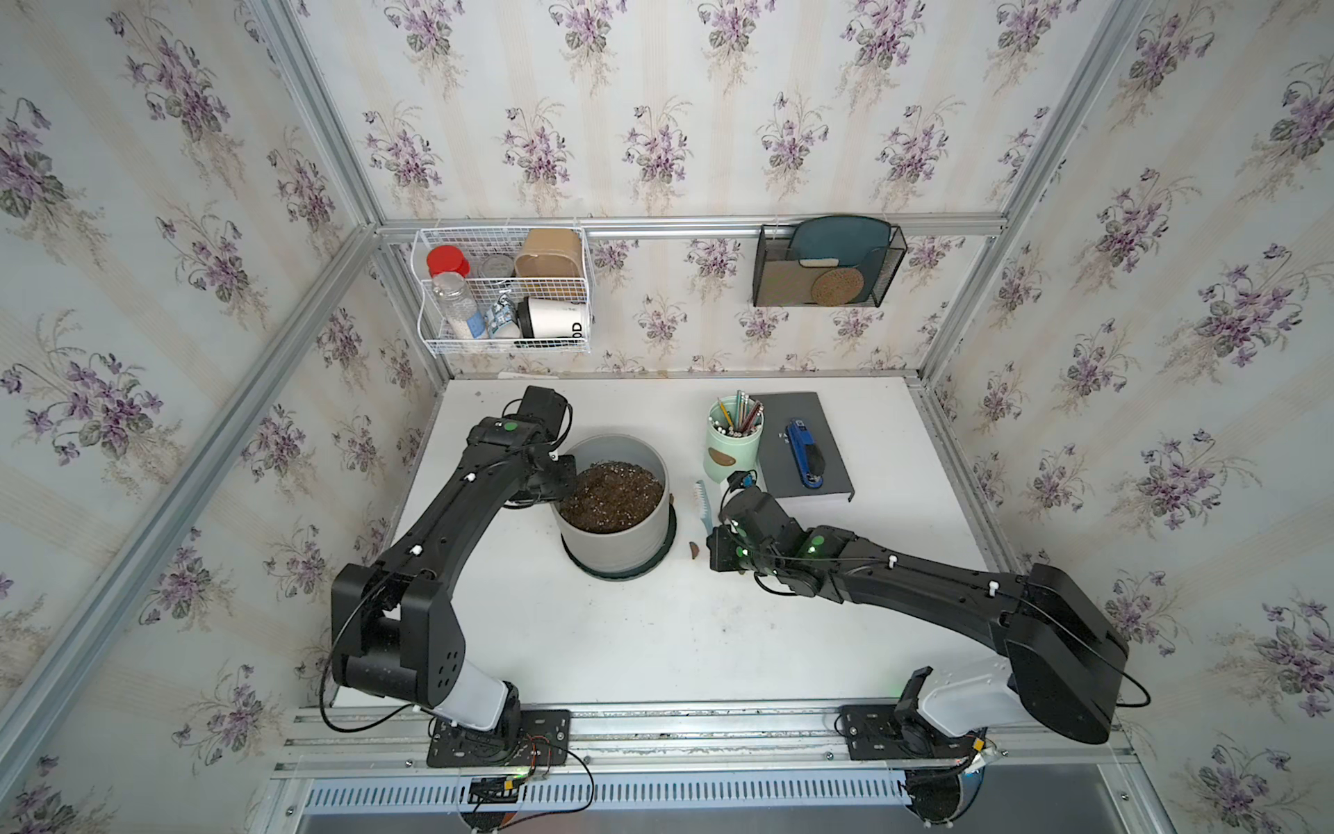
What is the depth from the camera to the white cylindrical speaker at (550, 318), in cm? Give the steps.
Actual span ≈ 12.9 cm
Edge pixels: (515, 318), (586, 318)
Span in pixels = 586 - 515 = 71 px
Focal length ≈ 510 px
Distance from the camera = focal length × actual span / span in pixels = 510 × 12.9 / 71 = 92.7 cm
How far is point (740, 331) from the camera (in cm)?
118.8
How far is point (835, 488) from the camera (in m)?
0.981
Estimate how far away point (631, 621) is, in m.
0.861
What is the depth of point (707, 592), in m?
0.888
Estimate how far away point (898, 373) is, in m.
1.272
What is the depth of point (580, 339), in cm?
95.8
